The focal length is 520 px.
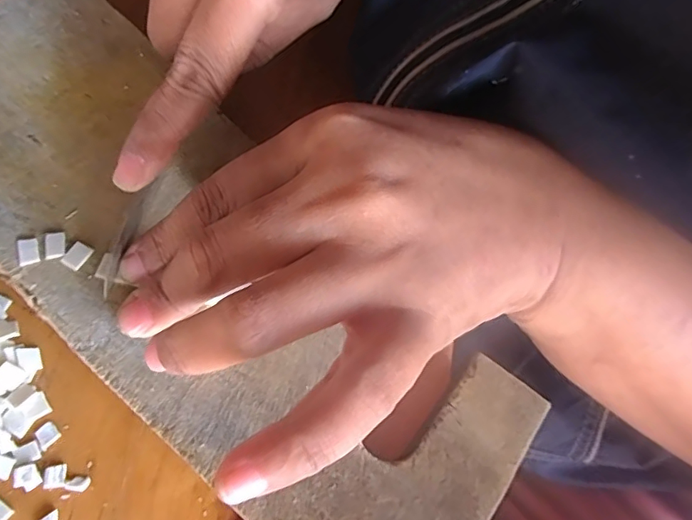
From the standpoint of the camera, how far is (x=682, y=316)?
0.562ft

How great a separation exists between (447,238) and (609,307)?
6.3 centimetres

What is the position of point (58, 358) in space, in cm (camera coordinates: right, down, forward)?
(-10.0, 3.4, 17.1)

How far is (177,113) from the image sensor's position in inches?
6.34

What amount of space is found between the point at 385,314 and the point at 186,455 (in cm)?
7.8

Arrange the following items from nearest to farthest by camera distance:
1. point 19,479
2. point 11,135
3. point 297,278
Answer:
point 297,278 < point 19,479 < point 11,135

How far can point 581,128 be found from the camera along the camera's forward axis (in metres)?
0.160

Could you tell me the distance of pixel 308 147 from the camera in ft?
0.457

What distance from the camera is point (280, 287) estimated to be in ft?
0.406

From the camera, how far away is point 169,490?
165mm

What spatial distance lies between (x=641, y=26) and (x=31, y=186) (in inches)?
8.54

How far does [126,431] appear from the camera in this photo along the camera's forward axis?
0.168 metres

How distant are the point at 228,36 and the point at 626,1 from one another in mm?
132

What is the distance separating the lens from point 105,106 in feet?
0.629

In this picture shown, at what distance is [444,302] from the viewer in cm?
13.7

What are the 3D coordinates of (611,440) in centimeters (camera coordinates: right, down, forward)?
(12.3, 8.4, 26.6)

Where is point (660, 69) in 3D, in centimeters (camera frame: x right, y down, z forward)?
(9.8, -6.1, 17.2)

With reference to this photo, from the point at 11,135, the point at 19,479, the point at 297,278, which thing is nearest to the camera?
the point at 297,278

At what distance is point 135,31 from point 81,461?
167 mm

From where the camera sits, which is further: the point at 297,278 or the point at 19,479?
the point at 19,479

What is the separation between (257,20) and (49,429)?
148mm

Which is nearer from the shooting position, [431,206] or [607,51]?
[431,206]

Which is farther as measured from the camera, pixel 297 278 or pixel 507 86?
pixel 507 86
